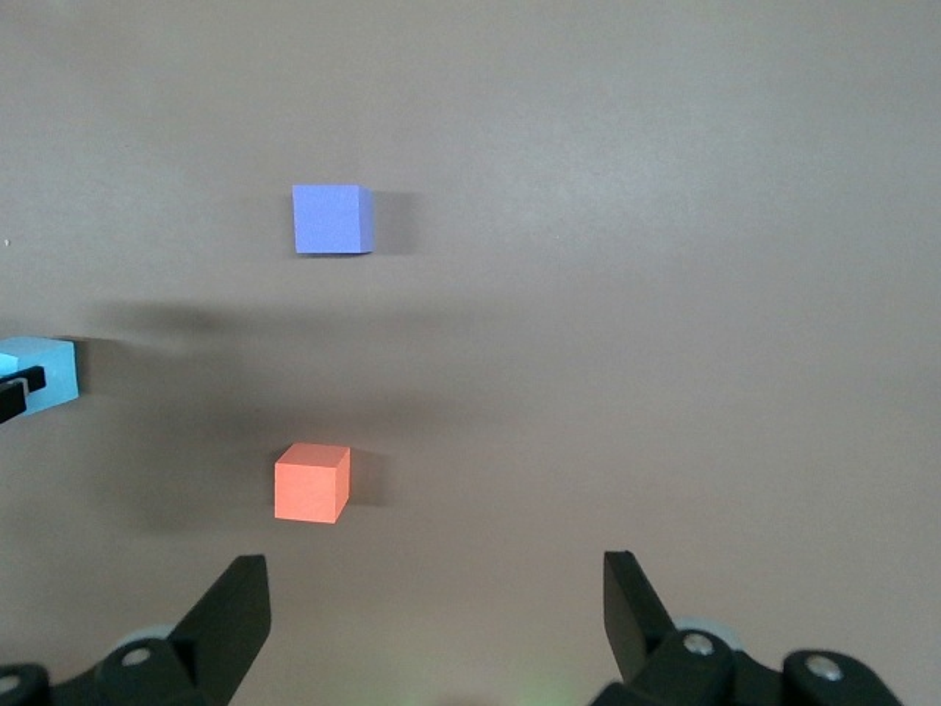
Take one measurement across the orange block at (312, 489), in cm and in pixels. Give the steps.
Physical span ≈ 8.0 cm
Edges: (312, 444), (312, 521)
Span in the image = 521 - 444 = 77 px
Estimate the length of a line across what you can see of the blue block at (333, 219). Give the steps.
Physical span ≈ 5.9 cm
Edges: (333, 186), (333, 253)
Span in the image = 253 - 186 = 67 px
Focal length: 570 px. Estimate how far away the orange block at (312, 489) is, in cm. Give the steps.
Depth = focal length × physical span / span in the image = 570 × 8.0 / 77 = 59.2 cm
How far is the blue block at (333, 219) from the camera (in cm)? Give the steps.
Depth = focal length × physical span / span in the image = 570 × 5.9 / 67 = 50.2 cm
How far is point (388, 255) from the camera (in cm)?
57.4
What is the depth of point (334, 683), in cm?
68.5
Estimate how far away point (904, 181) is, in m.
0.543
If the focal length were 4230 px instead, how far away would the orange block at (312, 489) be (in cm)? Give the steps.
Depth = focal length × physical span / span in the image = 4230 × 8.0 / 77 = 439.5 cm
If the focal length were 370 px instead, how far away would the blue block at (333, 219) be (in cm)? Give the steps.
Depth = focal length × physical span / span in the image = 370 × 5.9 / 67 = 32.6 cm
